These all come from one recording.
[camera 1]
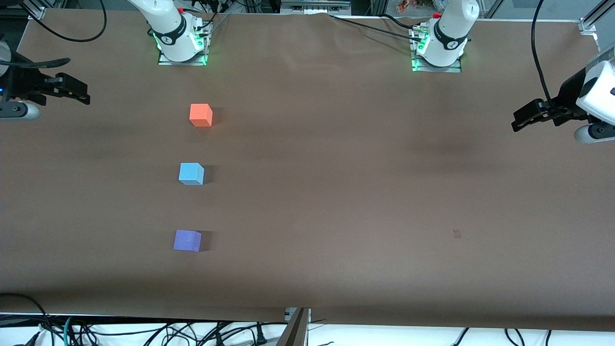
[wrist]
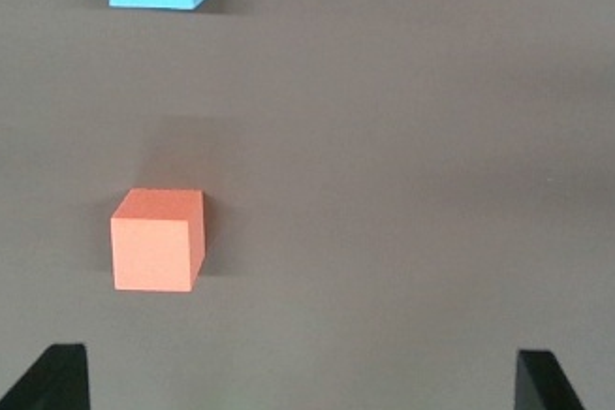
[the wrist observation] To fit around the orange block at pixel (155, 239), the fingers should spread 76 millimeters.
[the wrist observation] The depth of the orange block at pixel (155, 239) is 567 millimeters.
